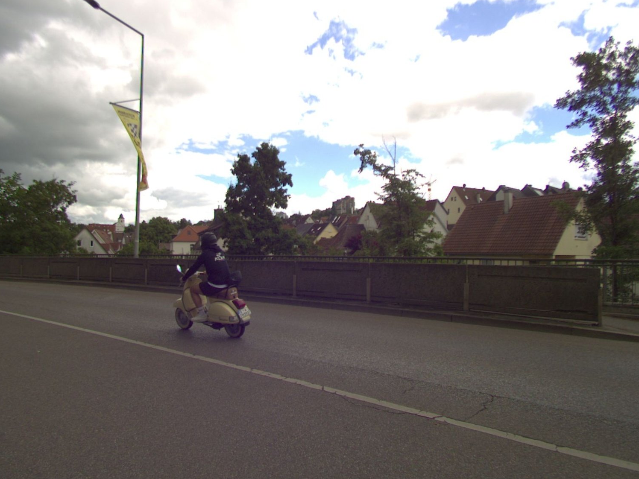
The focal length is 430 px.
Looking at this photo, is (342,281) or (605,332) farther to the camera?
(342,281)

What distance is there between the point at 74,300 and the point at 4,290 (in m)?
5.44

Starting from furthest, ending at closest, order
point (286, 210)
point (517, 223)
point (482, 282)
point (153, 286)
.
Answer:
point (517, 223)
point (286, 210)
point (153, 286)
point (482, 282)

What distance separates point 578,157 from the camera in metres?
14.3

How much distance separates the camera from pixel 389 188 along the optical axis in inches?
710

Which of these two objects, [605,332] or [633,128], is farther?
[633,128]

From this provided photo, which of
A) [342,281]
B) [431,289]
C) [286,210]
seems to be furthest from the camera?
[286,210]

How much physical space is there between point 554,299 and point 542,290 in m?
0.22

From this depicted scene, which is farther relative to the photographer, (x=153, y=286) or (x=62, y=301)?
(x=153, y=286)

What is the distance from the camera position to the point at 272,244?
2077 cm

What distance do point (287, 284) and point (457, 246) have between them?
38.3 meters

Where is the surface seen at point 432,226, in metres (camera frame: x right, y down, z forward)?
(4.90, -0.54, 19.30)

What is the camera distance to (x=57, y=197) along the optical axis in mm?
29719

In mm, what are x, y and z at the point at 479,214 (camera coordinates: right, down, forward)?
(15491, -2375, 43440)

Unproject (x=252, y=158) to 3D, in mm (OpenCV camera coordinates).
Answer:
(-3547, -4187, 22316)

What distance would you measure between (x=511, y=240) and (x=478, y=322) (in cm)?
3281

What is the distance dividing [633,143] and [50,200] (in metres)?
32.9

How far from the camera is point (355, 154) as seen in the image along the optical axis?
19.4m

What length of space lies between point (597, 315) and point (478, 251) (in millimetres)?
33820

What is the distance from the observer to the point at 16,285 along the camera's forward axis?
1700 cm

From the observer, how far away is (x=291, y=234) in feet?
72.1

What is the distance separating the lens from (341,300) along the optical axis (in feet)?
33.5

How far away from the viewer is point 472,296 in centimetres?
849
